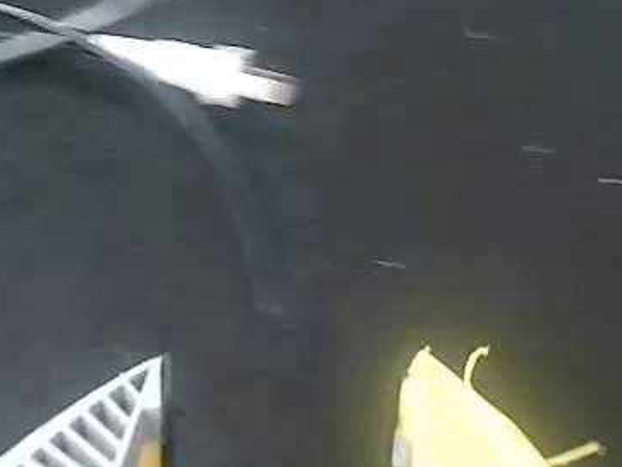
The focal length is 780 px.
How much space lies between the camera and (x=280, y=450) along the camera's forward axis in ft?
0.612

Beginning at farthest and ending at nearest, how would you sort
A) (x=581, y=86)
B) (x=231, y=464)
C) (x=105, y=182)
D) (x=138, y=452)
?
(x=581, y=86) → (x=105, y=182) → (x=231, y=464) → (x=138, y=452)

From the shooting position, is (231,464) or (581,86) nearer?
(231,464)

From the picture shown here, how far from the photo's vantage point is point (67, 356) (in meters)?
0.190

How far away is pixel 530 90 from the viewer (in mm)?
248

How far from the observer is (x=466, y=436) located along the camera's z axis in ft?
0.329

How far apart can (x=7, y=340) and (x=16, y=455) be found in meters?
0.104

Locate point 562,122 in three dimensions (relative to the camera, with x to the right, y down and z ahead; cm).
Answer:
(7.5, -3.3, 24.3)

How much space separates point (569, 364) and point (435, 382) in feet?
0.348

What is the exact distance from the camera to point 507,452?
0.320ft

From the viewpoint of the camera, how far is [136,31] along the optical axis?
0.778ft

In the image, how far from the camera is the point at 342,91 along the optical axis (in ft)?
0.786

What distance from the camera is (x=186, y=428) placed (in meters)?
0.186

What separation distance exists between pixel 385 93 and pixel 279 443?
0.112 meters

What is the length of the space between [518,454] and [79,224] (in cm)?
14.4

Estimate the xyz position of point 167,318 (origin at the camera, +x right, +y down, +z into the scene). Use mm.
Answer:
(-37, 22, 198)

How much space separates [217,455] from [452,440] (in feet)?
0.318

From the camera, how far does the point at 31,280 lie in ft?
0.650

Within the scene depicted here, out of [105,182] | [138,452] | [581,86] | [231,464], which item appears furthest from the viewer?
[581,86]

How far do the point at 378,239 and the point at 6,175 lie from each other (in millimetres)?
104

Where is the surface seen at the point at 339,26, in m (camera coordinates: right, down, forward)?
(0.009, -0.065, 0.252)

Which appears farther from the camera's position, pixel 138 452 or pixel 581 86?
pixel 581 86

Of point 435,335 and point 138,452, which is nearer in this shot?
point 138,452
